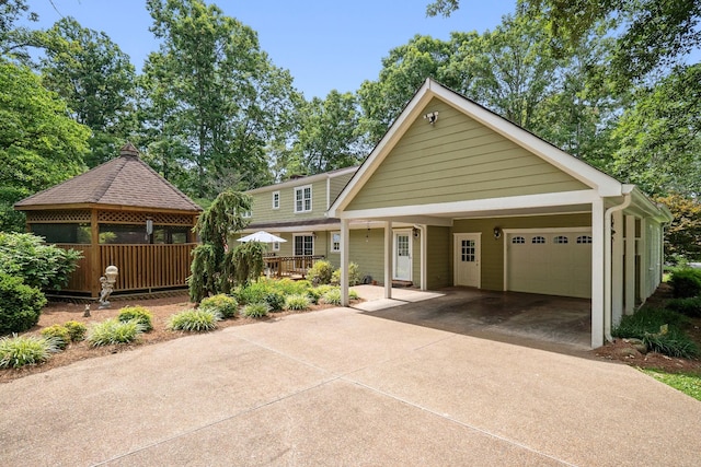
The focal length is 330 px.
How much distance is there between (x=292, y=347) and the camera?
5.92 meters

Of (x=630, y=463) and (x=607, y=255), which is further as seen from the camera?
(x=607, y=255)

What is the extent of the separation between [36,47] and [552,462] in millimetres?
26833

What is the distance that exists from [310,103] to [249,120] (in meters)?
7.13

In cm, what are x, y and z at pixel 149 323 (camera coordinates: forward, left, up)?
(690, 423, -189)

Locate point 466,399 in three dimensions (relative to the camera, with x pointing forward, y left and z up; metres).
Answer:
(3.90, -1.37, -1.98)

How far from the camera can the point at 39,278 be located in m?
8.01

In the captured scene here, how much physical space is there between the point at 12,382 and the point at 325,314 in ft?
19.0

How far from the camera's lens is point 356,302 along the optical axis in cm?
1025

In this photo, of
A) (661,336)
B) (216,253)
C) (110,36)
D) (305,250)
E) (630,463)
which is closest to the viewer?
(630,463)

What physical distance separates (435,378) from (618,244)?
18.8ft

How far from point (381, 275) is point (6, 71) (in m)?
16.3

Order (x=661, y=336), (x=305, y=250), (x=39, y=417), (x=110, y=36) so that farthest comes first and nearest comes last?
(x=110, y=36)
(x=305, y=250)
(x=661, y=336)
(x=39, y=417)

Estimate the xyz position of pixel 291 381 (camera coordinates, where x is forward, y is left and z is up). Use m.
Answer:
(4.45, 0.79, -2.00)

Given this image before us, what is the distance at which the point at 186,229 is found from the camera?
12.6m

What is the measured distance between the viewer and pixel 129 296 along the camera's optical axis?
10461 millimetres

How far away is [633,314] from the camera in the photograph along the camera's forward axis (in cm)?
817

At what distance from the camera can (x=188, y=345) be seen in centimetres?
607

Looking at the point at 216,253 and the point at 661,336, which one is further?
the point at 216,253

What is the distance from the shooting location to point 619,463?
2.78 m

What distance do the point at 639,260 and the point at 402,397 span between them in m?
10.0

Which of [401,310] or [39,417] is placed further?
[401,310]

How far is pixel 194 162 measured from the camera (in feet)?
89.6
